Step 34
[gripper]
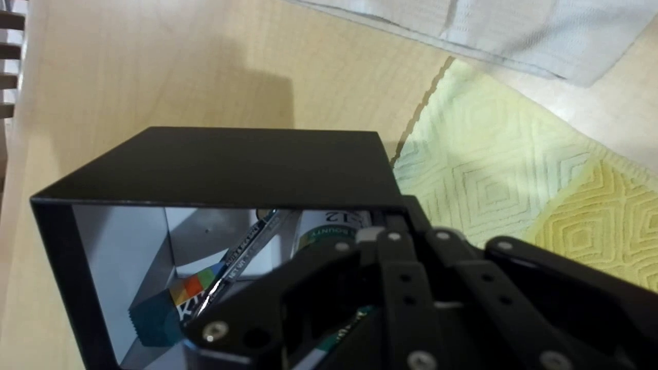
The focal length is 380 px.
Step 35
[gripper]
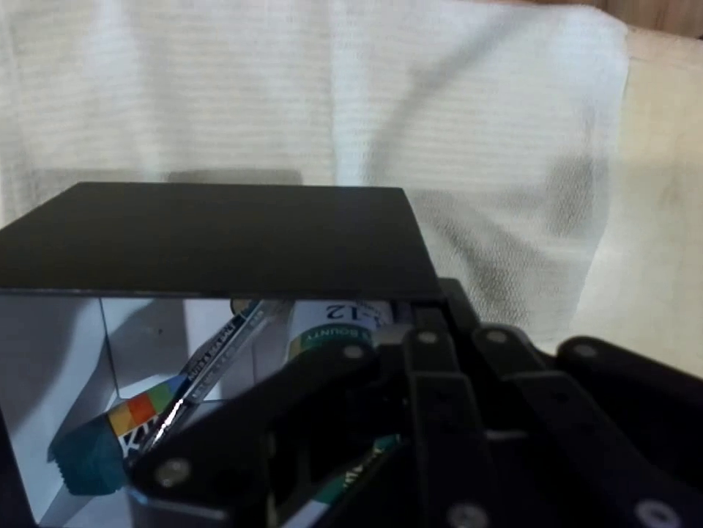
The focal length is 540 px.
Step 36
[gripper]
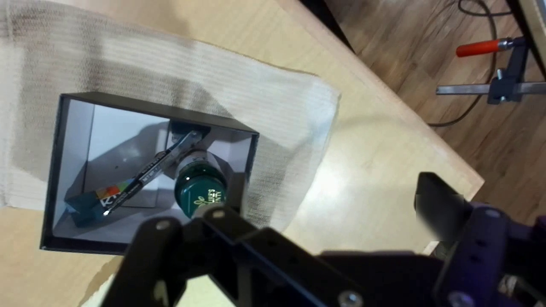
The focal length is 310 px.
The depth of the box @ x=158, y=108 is 31.4 cm.
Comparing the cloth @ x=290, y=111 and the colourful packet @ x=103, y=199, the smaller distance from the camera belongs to the colourful packet.
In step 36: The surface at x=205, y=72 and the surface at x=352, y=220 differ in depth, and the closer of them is the surface at x=205, y=72.
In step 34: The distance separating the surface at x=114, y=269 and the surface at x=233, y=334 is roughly 15.9 cm.
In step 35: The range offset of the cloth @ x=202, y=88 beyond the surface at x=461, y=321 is 15.0 cm.
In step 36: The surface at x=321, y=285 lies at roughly 7.3 cm from the camera.
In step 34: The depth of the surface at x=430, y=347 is 7.2 cm.
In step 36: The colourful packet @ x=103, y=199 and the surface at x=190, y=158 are 9.1 cm apart.
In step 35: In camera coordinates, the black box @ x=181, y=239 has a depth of 17.7 cm.
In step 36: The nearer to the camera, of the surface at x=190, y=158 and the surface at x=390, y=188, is the surface at x=190, y=158.
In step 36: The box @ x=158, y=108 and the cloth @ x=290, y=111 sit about 15.1 cm from each other.
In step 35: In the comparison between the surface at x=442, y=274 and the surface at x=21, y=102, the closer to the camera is the surface at x=21, y=102.
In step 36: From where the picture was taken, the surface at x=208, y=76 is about 35.0 cm away.
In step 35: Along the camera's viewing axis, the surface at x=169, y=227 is 18.6 cm out.
